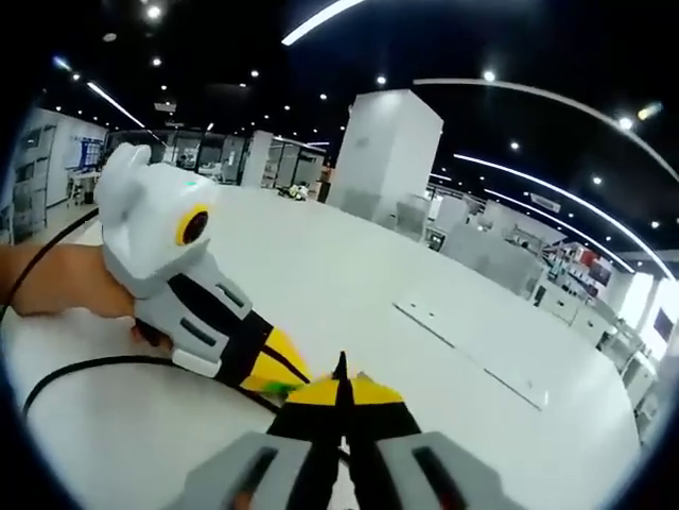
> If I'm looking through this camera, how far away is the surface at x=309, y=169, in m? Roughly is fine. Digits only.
5.82
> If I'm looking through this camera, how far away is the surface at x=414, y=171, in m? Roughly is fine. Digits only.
2.85
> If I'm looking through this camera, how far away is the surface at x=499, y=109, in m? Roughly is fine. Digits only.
1.92
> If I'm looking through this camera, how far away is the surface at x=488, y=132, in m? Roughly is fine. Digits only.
2.71
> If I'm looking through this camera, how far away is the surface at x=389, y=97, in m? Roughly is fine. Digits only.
2.31
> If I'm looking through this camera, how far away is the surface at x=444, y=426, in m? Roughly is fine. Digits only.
0.15
